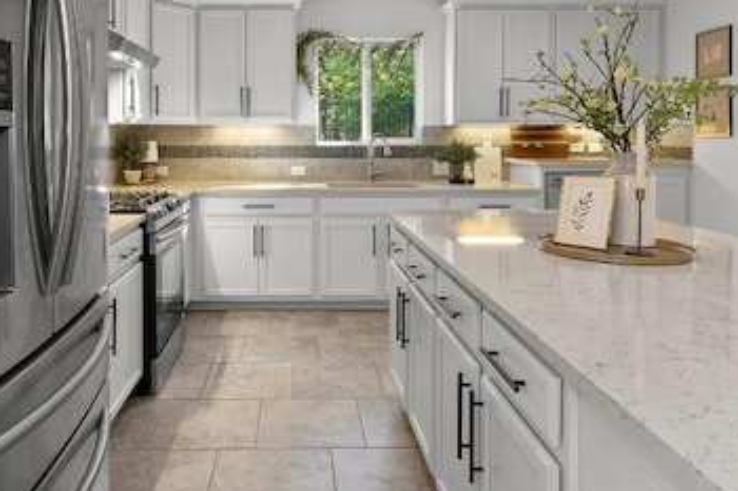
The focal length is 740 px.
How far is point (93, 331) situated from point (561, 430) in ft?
3.29

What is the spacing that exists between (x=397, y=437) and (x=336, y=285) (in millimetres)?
2402

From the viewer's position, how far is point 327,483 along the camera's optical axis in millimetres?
2746

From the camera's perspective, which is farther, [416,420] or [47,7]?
[416,420]

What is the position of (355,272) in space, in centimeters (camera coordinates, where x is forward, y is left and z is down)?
(550, 11, 19)

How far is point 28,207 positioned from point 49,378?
35 cm

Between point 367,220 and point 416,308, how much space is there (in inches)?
106

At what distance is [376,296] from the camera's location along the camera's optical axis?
555 centimetres

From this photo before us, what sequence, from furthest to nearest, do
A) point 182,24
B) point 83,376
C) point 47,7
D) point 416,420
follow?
point 182,24 > point 416,420 > point 83,376 > point 47,7

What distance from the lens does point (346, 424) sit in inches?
131

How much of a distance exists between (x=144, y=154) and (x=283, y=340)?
2054mm

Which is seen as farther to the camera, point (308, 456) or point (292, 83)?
point (292, 83)

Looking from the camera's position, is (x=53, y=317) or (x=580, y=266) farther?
(x=580, y=266)

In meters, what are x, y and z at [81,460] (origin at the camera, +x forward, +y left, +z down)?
(1.57, 0.62, 0.46)

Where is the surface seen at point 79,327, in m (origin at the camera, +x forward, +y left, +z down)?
(1.52, 0.61, 0.17)

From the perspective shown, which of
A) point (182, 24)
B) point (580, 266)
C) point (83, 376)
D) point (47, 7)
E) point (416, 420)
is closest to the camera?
point (47, 7)

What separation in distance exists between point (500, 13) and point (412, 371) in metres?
3.66

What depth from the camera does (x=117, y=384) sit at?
308cm

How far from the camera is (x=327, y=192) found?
212 inches

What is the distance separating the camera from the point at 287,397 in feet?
12.0

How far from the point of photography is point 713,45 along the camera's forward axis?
530 centimetres

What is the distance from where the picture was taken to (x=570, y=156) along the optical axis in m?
6.10

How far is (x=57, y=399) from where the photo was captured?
1.39m
